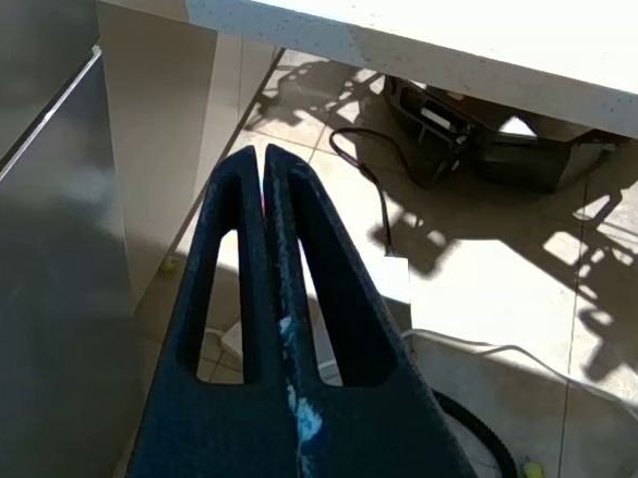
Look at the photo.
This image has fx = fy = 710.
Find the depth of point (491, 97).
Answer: 58.3 centimetres
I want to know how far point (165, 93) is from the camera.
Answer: 100.7 centimetres
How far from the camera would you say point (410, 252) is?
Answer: 147.3 centimetres
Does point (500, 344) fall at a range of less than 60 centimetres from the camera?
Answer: no
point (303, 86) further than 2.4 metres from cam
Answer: no
